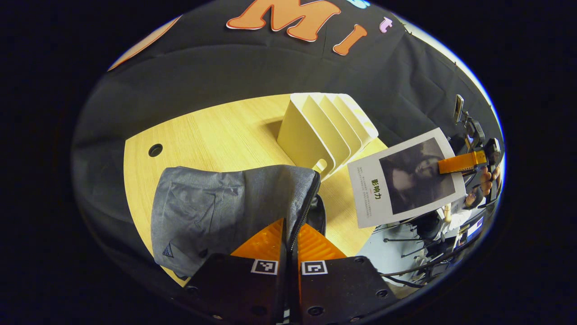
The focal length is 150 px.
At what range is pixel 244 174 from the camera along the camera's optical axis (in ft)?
1.165

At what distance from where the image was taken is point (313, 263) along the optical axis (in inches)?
2.50

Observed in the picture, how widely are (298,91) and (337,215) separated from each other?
75.2 centimetres

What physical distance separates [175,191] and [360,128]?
0.631 meters

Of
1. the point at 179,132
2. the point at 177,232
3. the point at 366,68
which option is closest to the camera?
the point at 177,232

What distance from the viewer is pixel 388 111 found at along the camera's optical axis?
36.52 inches

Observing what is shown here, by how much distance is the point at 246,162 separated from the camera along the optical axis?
1.345 feet

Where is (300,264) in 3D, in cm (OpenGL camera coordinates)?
(0.8, -6.6, -6.6)

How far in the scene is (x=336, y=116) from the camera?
17.60 inches

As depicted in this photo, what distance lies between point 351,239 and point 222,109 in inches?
28.43

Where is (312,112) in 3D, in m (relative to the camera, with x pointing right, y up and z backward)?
(0.075, 0.181, -0.400)

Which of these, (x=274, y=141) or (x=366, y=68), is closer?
(x=274, y=141)

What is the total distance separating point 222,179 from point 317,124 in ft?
1.035

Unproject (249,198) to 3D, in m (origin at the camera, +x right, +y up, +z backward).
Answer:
(-0.086, -0.083, -0.310)

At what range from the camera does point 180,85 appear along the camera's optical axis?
304mm

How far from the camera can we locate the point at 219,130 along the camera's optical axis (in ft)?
1.498

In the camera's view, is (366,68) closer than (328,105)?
No

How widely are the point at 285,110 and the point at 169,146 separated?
1.705 ft

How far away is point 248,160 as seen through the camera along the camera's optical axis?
41.6 centimetres

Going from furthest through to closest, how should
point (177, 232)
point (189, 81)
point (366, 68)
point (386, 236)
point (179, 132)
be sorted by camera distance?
point (386, 236) > point (366, 68) > point (179, 132) > point (189, 81) > point (177, 232)

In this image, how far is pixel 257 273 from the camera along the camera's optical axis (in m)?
0.053

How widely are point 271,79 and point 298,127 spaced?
377 mm
